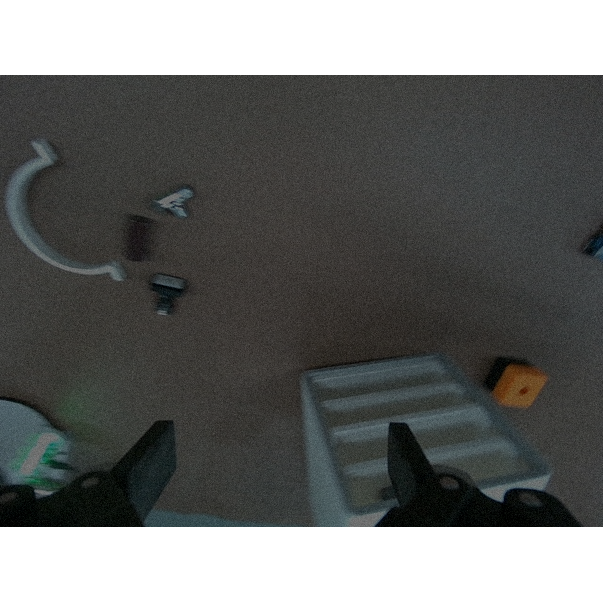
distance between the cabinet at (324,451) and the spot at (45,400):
49.6 centimeters.
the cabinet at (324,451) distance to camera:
52.7 centimeters.
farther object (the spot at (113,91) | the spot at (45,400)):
The spot at (45,400).
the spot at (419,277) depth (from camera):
64.2 centimeters.
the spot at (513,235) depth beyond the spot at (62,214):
12.7 centimeters.
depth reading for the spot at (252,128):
49.5 centimeters.
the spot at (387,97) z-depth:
50.3 centimeters.
